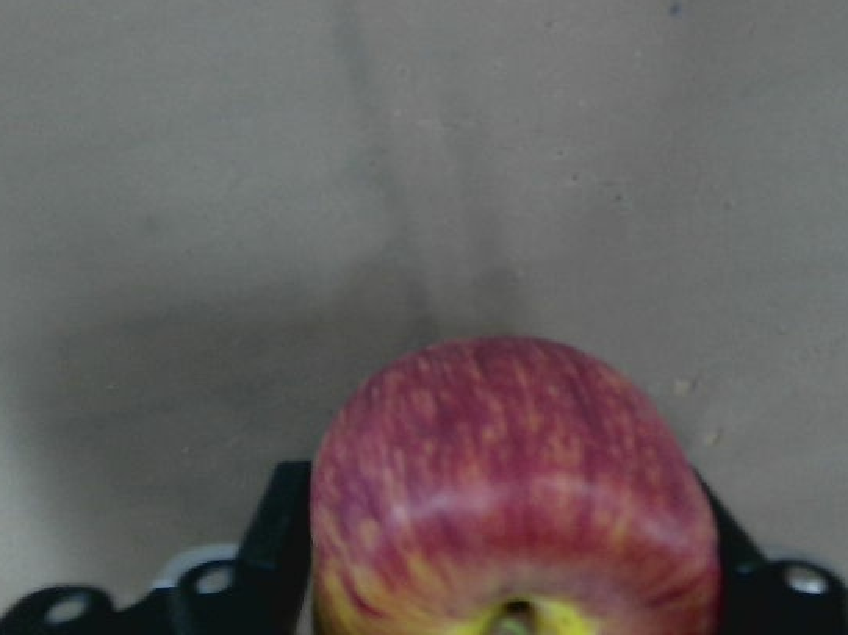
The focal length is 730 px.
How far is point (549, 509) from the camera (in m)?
0.10
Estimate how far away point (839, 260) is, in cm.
15.0
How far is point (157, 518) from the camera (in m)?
0.17
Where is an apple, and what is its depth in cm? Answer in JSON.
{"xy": [503, 490], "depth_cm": 10.0}
